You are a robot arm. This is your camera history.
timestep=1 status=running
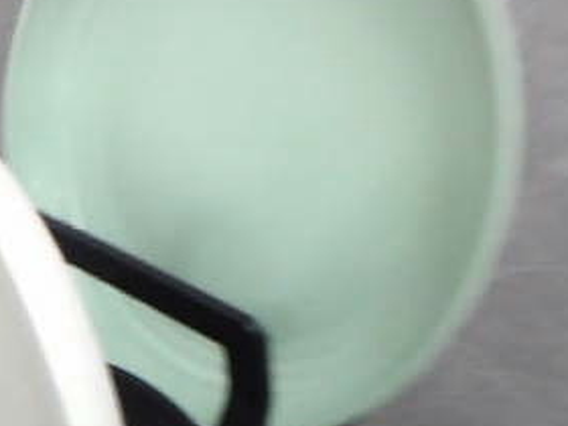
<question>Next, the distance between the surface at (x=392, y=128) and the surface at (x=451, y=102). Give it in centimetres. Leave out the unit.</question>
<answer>2.0</answer>
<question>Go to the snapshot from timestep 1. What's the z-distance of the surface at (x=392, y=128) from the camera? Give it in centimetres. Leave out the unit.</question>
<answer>30.5</answer>
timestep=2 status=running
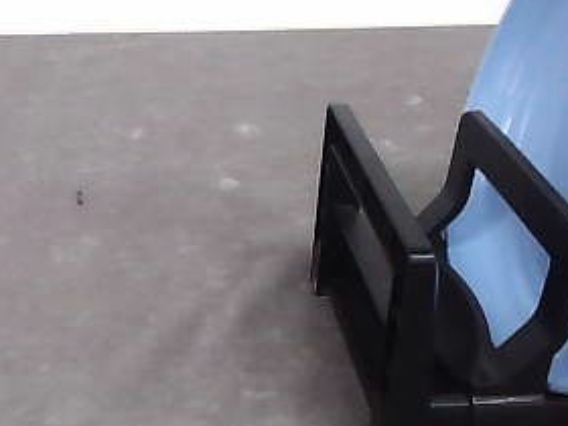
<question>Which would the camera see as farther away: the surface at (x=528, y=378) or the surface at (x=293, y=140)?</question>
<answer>surface at (x=293, y=140)</answer>
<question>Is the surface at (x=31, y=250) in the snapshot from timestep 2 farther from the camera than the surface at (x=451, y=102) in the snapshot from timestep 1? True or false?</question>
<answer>true</answer>
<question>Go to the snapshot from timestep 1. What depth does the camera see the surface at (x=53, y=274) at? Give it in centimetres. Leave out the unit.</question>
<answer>15.3</answer>
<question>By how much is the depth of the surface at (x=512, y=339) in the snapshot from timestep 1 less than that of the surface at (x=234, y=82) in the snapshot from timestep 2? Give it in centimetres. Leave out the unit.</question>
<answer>29.4</answer>
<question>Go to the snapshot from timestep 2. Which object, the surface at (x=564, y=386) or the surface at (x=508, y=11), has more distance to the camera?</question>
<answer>surface at (x=508, y=11)</answer>
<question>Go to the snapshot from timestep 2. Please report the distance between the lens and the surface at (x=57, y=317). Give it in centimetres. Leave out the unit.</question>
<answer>39.6</answer>
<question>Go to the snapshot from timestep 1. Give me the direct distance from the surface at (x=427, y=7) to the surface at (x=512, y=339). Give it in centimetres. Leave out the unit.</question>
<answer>14.2</answer>
